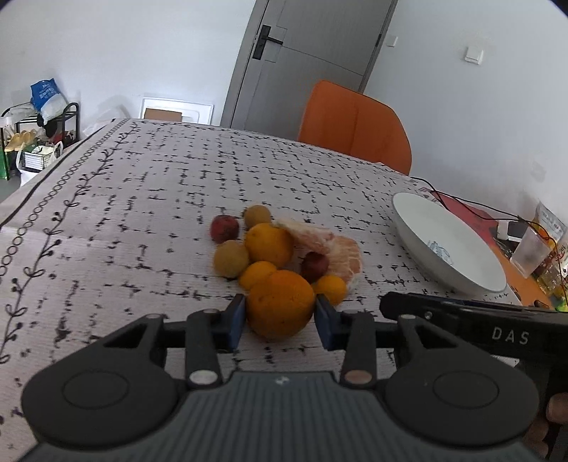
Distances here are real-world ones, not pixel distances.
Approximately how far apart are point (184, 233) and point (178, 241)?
1.1 cm

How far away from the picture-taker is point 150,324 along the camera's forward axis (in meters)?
0.08

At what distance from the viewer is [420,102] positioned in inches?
44.41

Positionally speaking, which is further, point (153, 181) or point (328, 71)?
point (328, 71)

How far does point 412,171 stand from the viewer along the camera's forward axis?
1.21 meters

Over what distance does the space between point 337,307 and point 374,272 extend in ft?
0.24

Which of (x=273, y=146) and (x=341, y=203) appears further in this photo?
(x=273, y=146)

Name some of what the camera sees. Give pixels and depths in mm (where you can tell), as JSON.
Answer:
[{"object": "plastic cup", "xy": [530, 250]}, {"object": "rack", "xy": [77, 121], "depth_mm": 1224}, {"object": "orange chair", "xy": [355, 128], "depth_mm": 823}]

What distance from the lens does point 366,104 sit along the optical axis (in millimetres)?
812

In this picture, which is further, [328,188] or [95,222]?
[328,188]

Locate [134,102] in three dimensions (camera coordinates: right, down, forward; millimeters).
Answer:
(-935, -851, 1317)

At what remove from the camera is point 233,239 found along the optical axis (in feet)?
0.71

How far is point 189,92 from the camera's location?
1386mm

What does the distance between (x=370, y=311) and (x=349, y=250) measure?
0.193ft

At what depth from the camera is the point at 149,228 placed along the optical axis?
200mm

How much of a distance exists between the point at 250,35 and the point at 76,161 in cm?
148.3

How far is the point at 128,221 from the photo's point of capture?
19.6 cm

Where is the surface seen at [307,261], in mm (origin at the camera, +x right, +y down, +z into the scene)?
(20, 18, 206)
